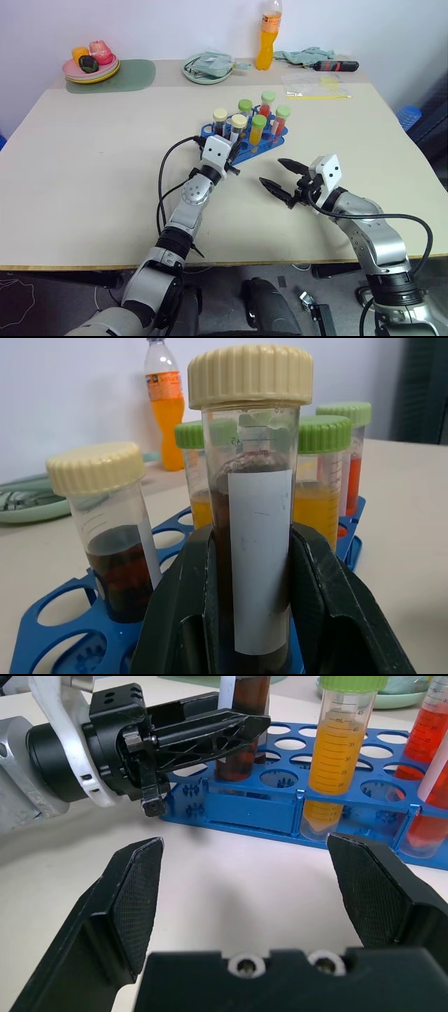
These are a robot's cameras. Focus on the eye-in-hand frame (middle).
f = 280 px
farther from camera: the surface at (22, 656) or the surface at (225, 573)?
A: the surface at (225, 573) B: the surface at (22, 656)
B: the surface at (22, 656)
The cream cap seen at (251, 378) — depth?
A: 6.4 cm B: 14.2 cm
A: 6.4 cm
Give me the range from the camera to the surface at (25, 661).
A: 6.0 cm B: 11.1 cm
B: 11.1 cm
